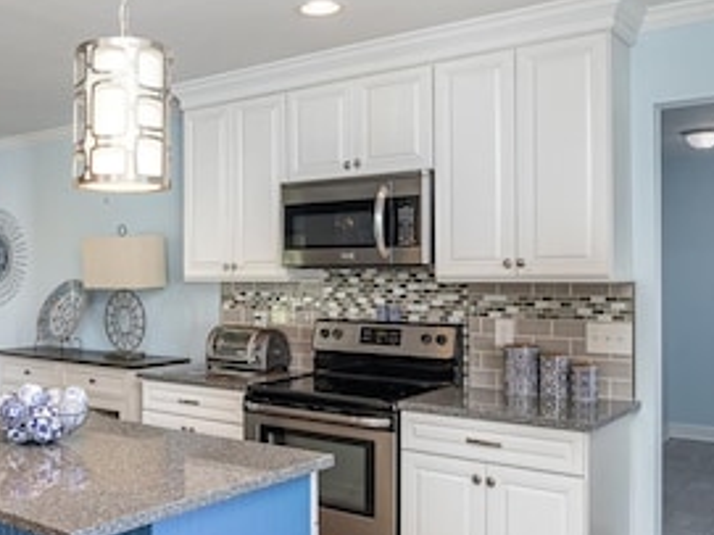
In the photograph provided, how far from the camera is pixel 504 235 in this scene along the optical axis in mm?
3620

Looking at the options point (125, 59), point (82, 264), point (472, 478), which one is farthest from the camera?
point (82, 264)

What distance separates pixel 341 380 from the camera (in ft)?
13.2

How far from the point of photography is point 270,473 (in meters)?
2.12

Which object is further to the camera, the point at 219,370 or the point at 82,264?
the point at 82,264

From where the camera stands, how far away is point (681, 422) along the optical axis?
785 centimetres

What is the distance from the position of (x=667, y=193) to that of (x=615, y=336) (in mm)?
4573

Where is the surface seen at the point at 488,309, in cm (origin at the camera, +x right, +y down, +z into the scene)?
(56, 19, 398)

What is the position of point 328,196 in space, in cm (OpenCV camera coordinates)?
(-15, -33, 397)

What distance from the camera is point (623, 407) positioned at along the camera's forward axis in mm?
3536

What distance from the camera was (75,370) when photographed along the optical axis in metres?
4.66

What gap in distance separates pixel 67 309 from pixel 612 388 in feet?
11.4

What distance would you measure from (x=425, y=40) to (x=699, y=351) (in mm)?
5012

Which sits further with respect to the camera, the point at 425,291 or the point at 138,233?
the point at 138,233

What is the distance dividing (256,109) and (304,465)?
242cm

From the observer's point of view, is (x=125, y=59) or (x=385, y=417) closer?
(x=125, y=59)

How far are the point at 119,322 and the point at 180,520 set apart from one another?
358cm

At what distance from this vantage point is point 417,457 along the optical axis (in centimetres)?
344

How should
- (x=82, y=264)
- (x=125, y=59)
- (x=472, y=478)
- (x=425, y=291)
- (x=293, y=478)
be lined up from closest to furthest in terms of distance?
(x=125, y=59) < (x=293, y=478) < (x=472, y=478) < (x=425, y=291) < (x=82, y=264)

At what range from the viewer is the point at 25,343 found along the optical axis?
5.98 m

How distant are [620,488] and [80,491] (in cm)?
237

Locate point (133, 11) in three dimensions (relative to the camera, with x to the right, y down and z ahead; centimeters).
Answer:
(-88, -101, 323)

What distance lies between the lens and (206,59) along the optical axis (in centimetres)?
401
